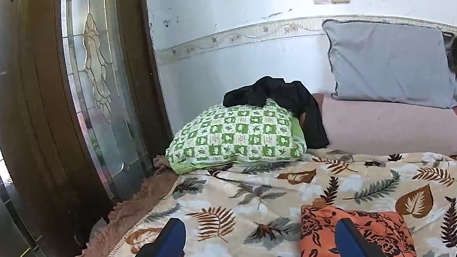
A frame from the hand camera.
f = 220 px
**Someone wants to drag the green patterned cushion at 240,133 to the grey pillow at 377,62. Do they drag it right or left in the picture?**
Right

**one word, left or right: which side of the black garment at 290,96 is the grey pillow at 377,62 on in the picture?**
Right

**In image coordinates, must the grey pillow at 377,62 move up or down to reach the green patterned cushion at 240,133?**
Down

